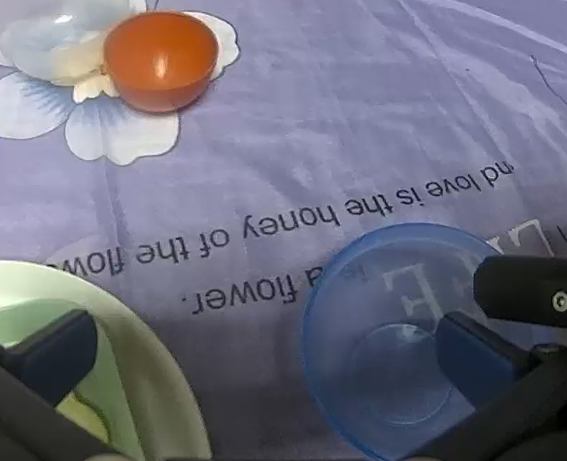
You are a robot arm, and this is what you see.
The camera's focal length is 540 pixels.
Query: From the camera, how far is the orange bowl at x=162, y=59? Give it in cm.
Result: 27.8
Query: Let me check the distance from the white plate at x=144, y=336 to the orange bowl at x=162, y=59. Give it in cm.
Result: 15.5
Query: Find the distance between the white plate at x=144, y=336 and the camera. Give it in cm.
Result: 20.6
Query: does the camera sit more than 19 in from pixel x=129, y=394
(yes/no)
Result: no
